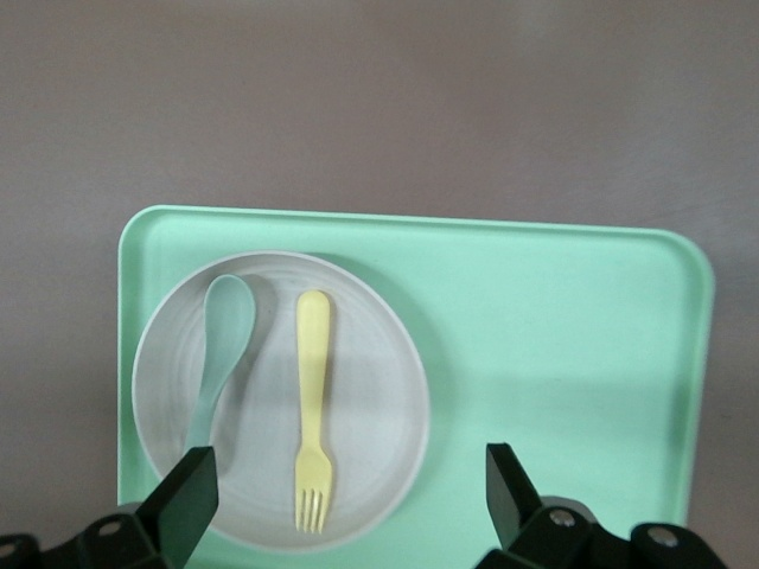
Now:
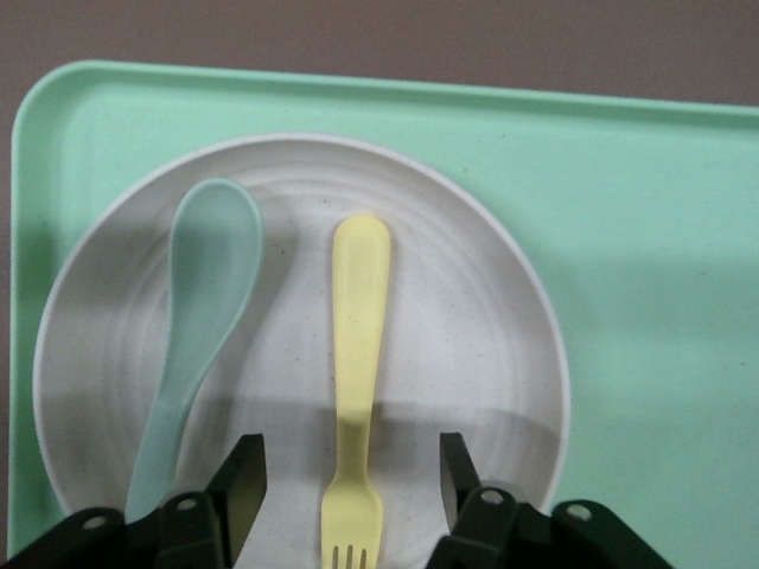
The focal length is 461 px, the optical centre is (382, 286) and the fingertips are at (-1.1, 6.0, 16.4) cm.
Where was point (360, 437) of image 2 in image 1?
[315, 424]
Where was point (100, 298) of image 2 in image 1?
[166, 340]
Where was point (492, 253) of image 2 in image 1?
[384, 314]
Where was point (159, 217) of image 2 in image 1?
[197, 294]
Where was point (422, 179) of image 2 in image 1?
[341, 274]
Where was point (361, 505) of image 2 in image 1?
[318, 464]
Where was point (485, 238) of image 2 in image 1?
[379, 307]
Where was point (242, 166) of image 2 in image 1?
[243, 265]
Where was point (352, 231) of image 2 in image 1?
[307, 301]
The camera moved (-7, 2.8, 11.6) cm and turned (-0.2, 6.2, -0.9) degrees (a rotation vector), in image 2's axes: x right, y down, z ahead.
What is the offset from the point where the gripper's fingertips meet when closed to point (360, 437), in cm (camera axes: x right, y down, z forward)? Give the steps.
Match in image 1: (315, 424)
Lens distortion: small
With the camera's turn undone = (315, 424) rotated by (0.2, -6.2, 0.9) degrees = (261, 424)
Parallax in x = 261 − 360 = -99 px
Pixels from centre = 261 − 382 = -121 px
Depth = (focal length × move right − pixels from centre × move ahead) / parallax = (461 × (-7) − (-121) × 11.6) / (-99) = (-3227 − (-1403.6)) / (-99) = -1823.4 / (-99) = 18.4 cm
Right of the camera = (x − centre x) × depth / focal length = (360 − 382) × 18.4 / 461 = -0.9 cm
Down from the camera = (y − centre y) × depth / focal length = (437 − 286) × 18.4 / 461 = 6.0 cm
Offset = (right, down, depth) − fingertips = (-0.9, 6.0, 18.4) − (-1.1, 6.0, 16.4) = (0.2, 0.0, 2.0) cm
Between the fingers? no
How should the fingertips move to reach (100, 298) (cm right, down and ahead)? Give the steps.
Match in image 1: (166, 340)
Lens distortion: small
With the camera's turn undone = (166, 340) rotated by (0.2, -6.2, 0.9) degrees = (101, 338)
Parallax in y = 338 − 298 = 40 px
Pixels from centre = 338 − 286 = 52 px
Depth = (focal length × move down − pixels from centre × move ahead) / parallax = (461 × 2.8 − 52 × 11.6) / 40 = (1290.8 − 603.2) / 40 = 687.6 / 40 = 17.2 cm
Right of the camera ≈ -10.7 cm
Down from the camera ≈ 0.4 cm
Offset = (right, down, depth) − fingertips = (-10.7, 0.4, 17.2) − (-1.1, 6.0, 16.4) = (-9.6, -5.6, 0.8) cm
Between the fingers? no
